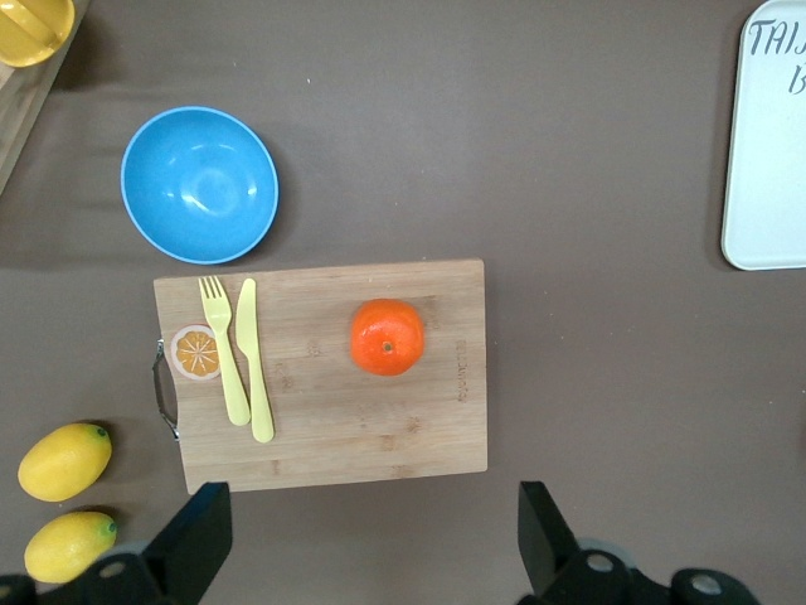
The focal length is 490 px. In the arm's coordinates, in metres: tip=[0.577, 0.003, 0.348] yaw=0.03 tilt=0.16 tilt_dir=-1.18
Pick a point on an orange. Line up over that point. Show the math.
Orange: pixel (387, 334)
Where the gripper would land: (377, 292)
Error right in the image ≈ 0.007 m
Error up in the image ≈ -0.028 m
Image right, in the arm's axes = (cos(yaw), sin(yaw)) = (cos(0.03), sin(0.03)) = (1.000, 0.030)
Image up, in the arm's axes = (-sin(yaw), cos(yaw)) = (-0.030, 1.000)
Move = error right * image right + error up * image up = 0.007 * (1.000, 0.030) + (-0.028) * (-0.030, 1.000) = (0.008, -0.028) m
Goal = tip + move = (0.577, 0.003) + (0.008, -0.028) = (0.585, -0.025) m
Length of the move = sqrt(0.008^2 + (-0.028)^2) = 0.029 m
Lined up to begin with (within 0.02 m)? 0.029 >= 0.02, so no
